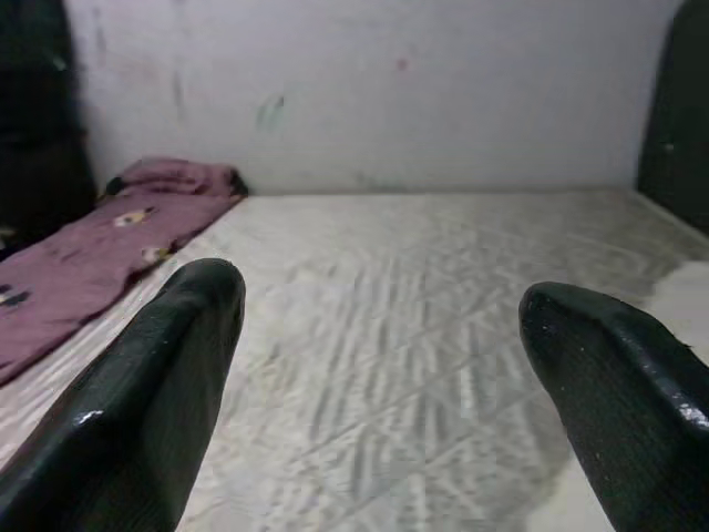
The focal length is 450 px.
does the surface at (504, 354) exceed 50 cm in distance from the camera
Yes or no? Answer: yes
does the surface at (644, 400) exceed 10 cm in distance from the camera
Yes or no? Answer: no
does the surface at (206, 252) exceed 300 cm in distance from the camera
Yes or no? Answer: no
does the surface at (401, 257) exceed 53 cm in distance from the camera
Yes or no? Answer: yes
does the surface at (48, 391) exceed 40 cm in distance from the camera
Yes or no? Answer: yes
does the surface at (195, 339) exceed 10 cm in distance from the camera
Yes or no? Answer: no
